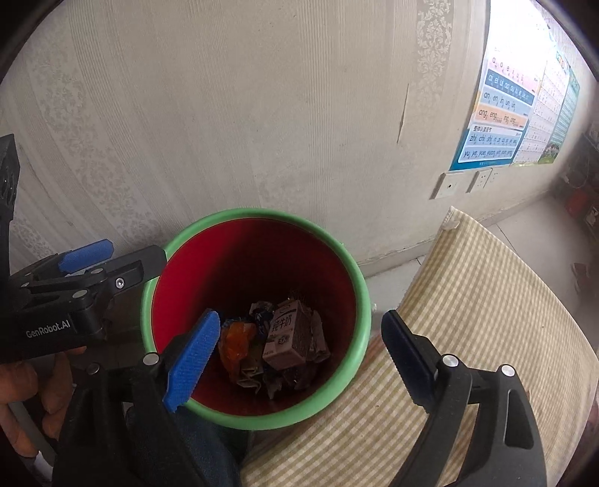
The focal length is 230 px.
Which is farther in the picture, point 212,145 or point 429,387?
point 212,145

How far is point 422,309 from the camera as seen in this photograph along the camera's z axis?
0.223 m

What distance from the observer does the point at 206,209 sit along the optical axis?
1.152ft

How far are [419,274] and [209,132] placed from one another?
1.071 feet

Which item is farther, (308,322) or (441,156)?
(441,156)

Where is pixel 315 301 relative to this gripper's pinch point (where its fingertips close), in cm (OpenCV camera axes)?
(2.4, 4.3, 23.7)

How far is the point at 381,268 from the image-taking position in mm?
746

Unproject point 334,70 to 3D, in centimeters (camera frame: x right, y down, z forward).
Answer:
(4.4, -23.3, 22.6)

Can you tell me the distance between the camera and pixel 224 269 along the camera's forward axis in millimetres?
337

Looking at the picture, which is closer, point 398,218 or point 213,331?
point 213,331

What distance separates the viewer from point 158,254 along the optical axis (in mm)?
116

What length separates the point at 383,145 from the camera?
0.350 m

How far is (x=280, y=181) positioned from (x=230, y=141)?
109mm

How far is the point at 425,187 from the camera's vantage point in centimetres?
47.9

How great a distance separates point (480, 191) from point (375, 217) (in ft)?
1.471

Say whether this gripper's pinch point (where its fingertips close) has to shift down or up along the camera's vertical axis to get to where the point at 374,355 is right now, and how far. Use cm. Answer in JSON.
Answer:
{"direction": "down", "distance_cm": 6.6}

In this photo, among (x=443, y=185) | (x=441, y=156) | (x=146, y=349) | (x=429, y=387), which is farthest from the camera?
(x=443, y=185)

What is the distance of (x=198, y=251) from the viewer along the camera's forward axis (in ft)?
0.928

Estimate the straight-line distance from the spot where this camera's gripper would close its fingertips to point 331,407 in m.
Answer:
0.120

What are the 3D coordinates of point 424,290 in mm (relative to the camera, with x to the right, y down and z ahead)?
(144, 45, 237)

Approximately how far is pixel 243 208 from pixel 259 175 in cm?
8.4

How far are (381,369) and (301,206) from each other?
30.8 centimetres

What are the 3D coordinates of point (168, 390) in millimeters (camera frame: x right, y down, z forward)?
(-44, 47, 58)

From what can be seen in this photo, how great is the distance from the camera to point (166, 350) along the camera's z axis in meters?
0.076

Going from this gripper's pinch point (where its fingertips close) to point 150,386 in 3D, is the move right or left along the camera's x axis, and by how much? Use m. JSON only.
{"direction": "left", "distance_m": 0.050}

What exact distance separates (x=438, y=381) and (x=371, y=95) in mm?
348

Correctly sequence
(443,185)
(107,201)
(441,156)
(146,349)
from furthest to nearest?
1. (443,185)
2. (441,156)
3. (107,201)
4. (146,349)
